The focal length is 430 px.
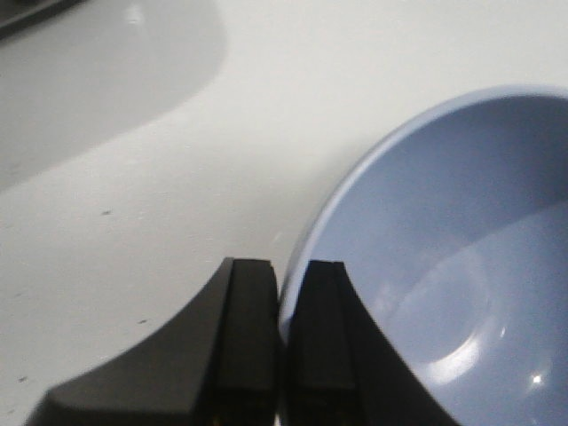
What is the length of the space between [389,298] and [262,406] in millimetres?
109

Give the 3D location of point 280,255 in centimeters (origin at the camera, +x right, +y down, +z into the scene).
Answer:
(-0.3, 4.2, 29.5)

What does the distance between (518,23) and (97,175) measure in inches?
12.86

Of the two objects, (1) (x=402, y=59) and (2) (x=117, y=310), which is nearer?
(2) (x=117, y=310)

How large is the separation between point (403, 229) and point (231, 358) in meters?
0.103

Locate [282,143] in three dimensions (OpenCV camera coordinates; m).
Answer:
(-0.001, -0.035, 0.308)

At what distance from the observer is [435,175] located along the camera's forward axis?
0.511 feet

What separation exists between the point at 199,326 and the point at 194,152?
0.759ft

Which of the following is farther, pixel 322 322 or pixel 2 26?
pixel 2 26

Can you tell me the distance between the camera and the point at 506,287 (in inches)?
6.86

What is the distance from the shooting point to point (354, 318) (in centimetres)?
9.1

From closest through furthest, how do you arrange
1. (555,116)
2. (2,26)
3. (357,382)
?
(357,382) < (555,116) < (2,26)

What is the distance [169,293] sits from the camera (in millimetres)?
287

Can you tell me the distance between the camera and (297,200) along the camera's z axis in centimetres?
30.2

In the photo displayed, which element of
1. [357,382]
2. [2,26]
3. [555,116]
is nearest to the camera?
[357,382]

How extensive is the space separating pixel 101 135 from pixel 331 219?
0.714ft

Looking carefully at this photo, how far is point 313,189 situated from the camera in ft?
0.996

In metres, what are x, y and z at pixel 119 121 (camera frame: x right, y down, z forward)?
(-0.115, -0.050, 0.303)

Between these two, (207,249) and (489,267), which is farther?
(207,249)

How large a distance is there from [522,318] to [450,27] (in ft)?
0.770

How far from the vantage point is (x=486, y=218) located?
17.1 centimetres

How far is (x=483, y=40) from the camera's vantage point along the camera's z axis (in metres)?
0.328

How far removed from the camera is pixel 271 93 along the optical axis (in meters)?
0.313
